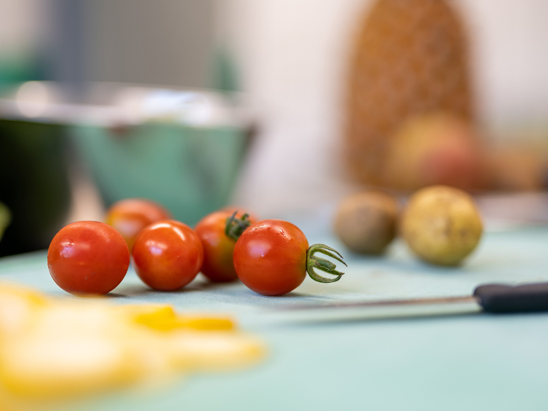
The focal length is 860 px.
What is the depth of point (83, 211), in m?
0.52
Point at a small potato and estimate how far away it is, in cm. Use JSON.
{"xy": [441, 225], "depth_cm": 42.8}
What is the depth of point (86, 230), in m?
0.35
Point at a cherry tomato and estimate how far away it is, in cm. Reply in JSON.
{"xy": [279, 258], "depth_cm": 34.9}
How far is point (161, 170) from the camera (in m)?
0.54
